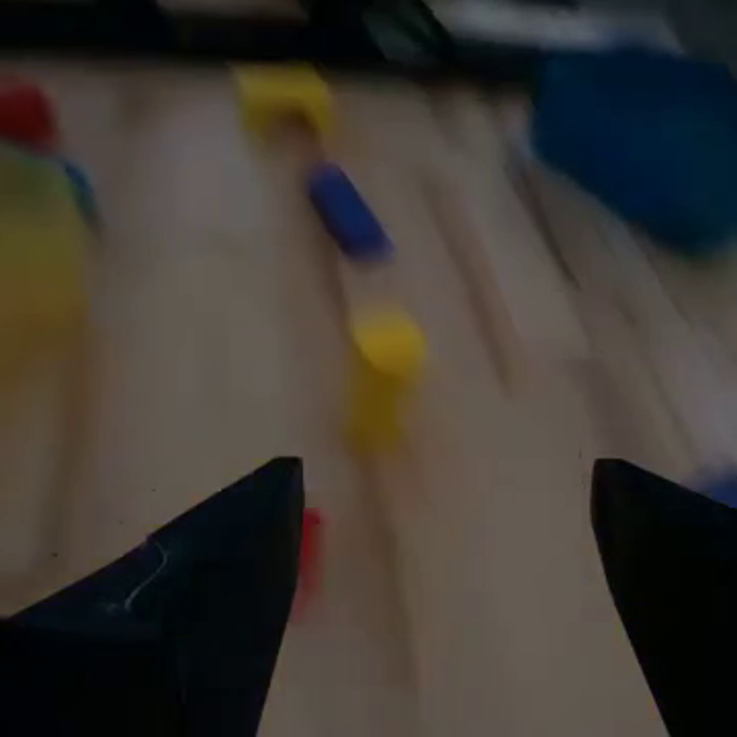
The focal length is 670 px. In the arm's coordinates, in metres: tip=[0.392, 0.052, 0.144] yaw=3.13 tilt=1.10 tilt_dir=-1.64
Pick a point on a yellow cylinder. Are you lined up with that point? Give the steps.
Yellow cylinder: at (387, 334)
Spot straight below the gripper: (366, 732)
Gap right in the image ≈ 0.000 m
Gap up in the image ≈ 0.133 m
Image right, in the arm's axes = (cos(yaw), sin(yaw)) = (cos(3.13), sin(3.13)) = (-1.000, 0.012)
Image up, in the arm's axes = (-sin(yaw), cos(yaw)) = (-0.012, -1.000)
Move = gap right × image right + gap up × image up = 0.000 × (-1.000, 0.012) + 0.133 × (-0.012, -1.000) = (-0.002, -0.133) m
New position = tip + move = (0.392, 0.052) + (-0.002, -0.133) = (0.390, -0.081) m
Distance to move = √((-0.002)² + (-0.133)²) = 0.133 m
Lined up (within 0.02 m)? 0.133 ≥ 0.02, so no
